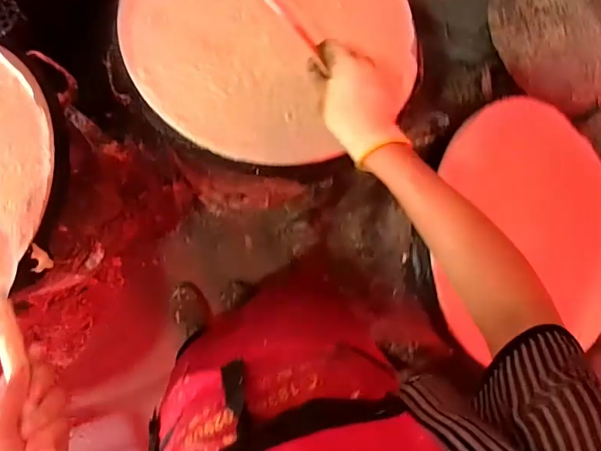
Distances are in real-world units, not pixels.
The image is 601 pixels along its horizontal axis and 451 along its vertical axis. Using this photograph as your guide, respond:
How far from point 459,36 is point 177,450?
1.50 metres

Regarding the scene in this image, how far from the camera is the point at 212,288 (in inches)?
53.83

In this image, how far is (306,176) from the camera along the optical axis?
586 mm

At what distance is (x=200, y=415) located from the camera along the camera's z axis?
46.5cm

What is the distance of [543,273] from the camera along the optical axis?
598mm

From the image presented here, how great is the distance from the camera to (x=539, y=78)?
0.95m

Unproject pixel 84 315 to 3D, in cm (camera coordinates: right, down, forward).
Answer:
(-60.9, 25.6, 124.1)

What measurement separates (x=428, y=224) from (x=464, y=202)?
0.128 feet

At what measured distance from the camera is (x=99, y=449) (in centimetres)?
125.0

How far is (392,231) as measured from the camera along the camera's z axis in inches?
28.67

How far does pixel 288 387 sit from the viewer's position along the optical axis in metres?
0.45

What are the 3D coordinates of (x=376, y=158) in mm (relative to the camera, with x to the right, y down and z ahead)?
(73, -62, 445)

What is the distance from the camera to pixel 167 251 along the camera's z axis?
1321 mm

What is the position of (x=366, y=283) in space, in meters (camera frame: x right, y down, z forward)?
(0.118, 0.099, 0.835)
